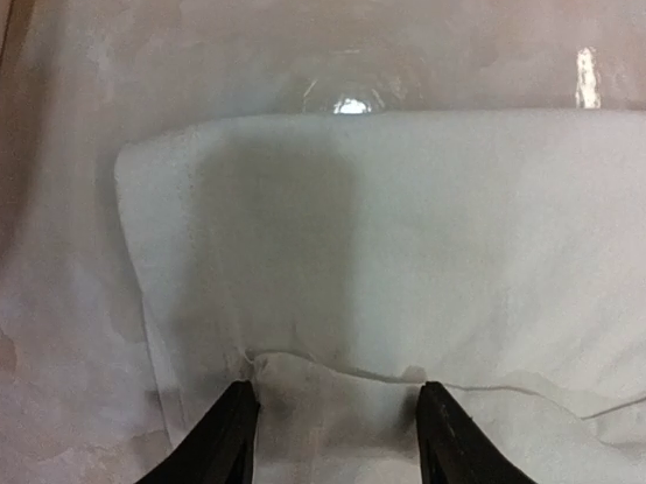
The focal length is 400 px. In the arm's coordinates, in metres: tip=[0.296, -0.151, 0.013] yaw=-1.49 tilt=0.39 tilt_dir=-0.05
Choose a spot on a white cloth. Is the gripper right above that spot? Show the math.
White cloth: at (513, 257)
Going straight down, the gripper lands at: (335, 386)
Offset right in the image ≈ 0.051 m
Offset up in the image ≈ 0.035 m
Image right, in the arm's axes = (cos(yaw), sin(yaw)) = (cos(-1.49), sin(-1.49)) = (0.081, -0.997)
Image up, in the arm's axes = (-sin(yaw), cos(yaw)) = (0.997, 0.081)
Move = offset right · image right + offset up · image up = 0.051 · (0.081, -0.997) + 0.035 · (0.997, 0.081) = (0.039, -0.048) m
Target = tip + move = (0.296, -0.151) + (0.039, -0.048) = (0.335, -0.199) m
Length of the move = √(0.039² + (-0.048)²) = 0.062 m
Lined up (within 0.02 m)? 0.062 ≥ 0.02, so no
